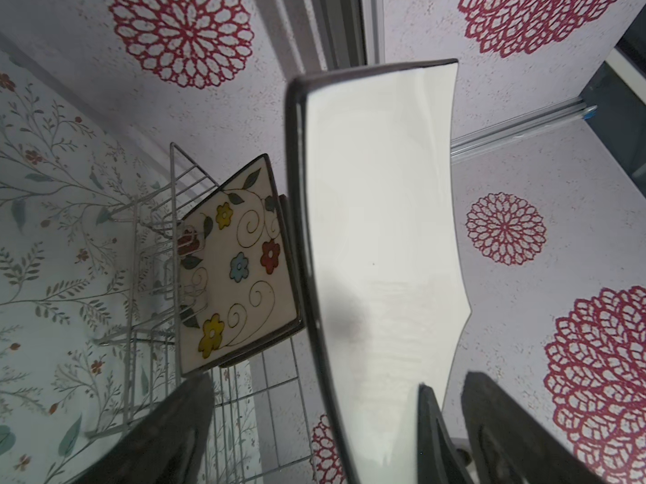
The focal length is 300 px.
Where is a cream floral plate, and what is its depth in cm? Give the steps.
Pixel: (238, 305)
Endpoints: (214, 192), (244, 358)
Size in pixels = sqrt((244 - 214)^2 + (358 - 192)^2) = 169 px
Real size: about 21.6 cm
Depth = focal length * real size / size in pixels = 300 * 21.6 / 169 = 38.3 cm
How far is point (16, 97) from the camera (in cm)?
32.1
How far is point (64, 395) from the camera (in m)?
0.281
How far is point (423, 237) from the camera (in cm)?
18.2
